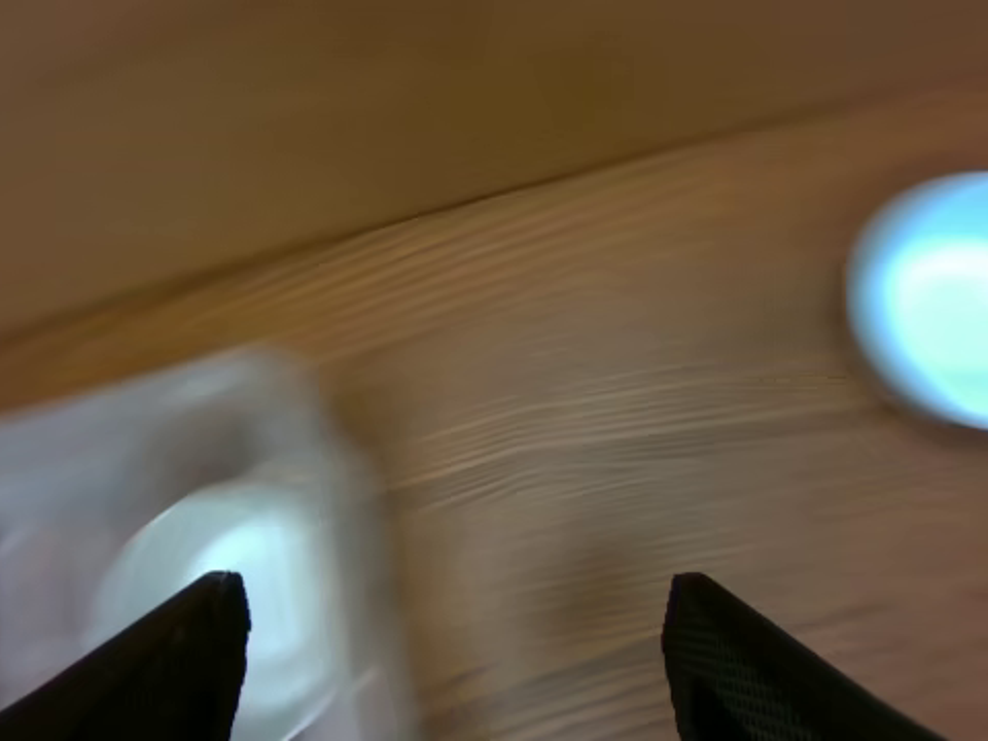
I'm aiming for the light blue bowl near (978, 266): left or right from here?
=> right
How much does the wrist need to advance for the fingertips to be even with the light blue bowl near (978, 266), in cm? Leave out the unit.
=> 25.6
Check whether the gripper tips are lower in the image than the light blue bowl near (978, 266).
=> yes
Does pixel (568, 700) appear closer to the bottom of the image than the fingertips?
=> yes
